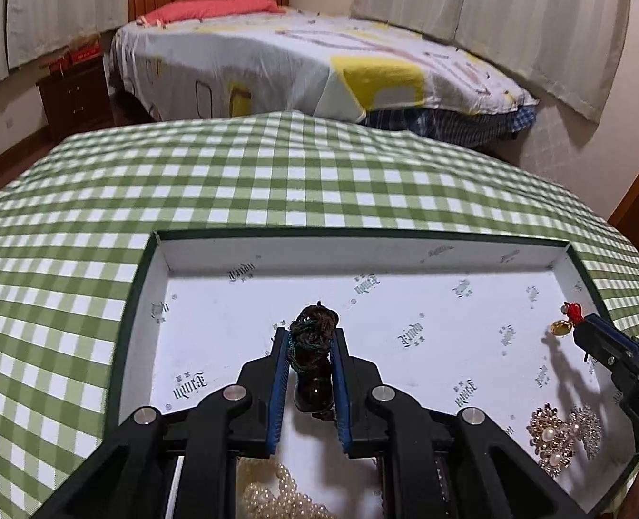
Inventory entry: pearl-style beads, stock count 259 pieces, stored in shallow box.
> How far does the shallow white-lined tray at [154, 301] sit from the checked table at [263, 182]? Use mm. Return JSON.
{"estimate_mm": 137}
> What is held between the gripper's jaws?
a dark carved figurine-like object
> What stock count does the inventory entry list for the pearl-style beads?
The entry lists a stock count of 259 pieces.
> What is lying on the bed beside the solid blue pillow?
The pillow on the bed is red, not blue, and nothing else is clearly lying beside it.
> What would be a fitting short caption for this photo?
Robot gripper handling trinkets in a bedroom
